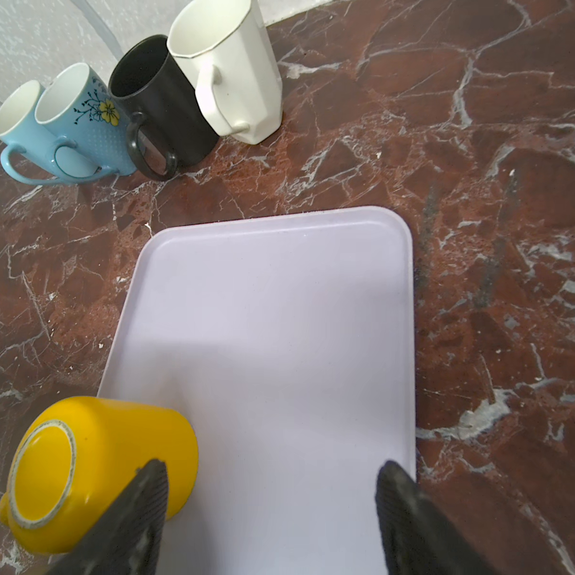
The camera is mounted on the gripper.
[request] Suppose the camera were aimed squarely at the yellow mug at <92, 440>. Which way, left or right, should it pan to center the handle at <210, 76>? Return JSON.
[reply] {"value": "right"}
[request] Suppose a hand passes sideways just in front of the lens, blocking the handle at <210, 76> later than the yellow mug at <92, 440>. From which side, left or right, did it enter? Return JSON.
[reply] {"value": "left"}
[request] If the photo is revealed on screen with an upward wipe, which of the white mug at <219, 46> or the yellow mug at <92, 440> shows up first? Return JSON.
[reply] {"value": "the yellow mug"}
